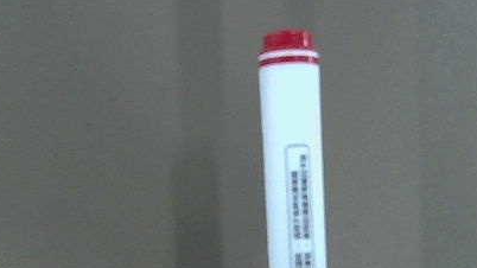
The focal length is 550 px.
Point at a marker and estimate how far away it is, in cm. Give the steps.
Position in the image: (288, 58)
Edges: (268, 251), (325, 249)
Apparent size = √((325 − 268)² + (251 − 249)²) = 57 px
Physical size ≈ 1.4 cm
Depth = focal length × physical size / apparent size = 550 × 1.4 / 57 = 13.5 cm
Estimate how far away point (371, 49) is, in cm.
22.0
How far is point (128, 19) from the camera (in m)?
0.217
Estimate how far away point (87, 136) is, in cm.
21.7
